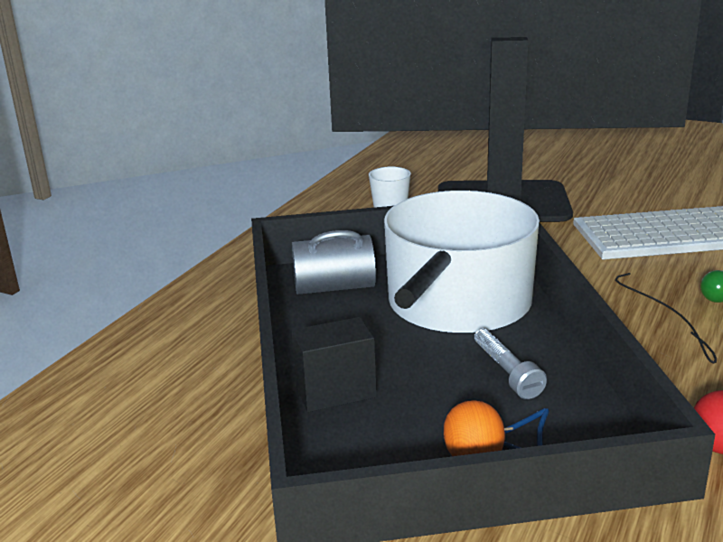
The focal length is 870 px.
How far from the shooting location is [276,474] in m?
0.757

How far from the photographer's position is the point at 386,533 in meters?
0.781

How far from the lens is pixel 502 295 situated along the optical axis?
1.087 meters

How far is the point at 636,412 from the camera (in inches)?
36.17

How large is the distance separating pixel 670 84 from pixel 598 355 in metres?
0.572

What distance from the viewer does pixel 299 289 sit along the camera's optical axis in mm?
1180

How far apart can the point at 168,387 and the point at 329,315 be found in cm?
23.9

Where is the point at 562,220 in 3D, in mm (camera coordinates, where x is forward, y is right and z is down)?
(1401, 324, -81)

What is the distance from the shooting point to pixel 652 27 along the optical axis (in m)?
1.334

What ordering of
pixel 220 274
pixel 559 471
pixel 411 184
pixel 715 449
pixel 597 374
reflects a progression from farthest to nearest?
pixel 411 184 → pixel 220 274 → pixel 597 374 → pixel 715 449 → pixel 559 471

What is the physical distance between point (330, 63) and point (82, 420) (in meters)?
0.707

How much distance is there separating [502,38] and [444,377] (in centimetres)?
60.3

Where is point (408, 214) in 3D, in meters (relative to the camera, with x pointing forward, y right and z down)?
(1.210, 0.066, -0.078)

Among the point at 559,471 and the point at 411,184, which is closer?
the point at 559,471

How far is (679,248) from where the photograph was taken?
128.0 cm

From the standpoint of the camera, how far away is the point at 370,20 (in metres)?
1.361

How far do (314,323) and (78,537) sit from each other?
42.5cm

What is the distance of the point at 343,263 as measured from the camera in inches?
46.14

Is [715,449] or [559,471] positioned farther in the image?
[715,449]

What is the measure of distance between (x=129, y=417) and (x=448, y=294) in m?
0.405

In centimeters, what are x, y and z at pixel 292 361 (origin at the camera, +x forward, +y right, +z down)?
(105.4, -8.4, 11.0)

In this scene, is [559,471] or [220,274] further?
[220,274]

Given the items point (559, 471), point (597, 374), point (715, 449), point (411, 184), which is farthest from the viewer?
point (411, 184)
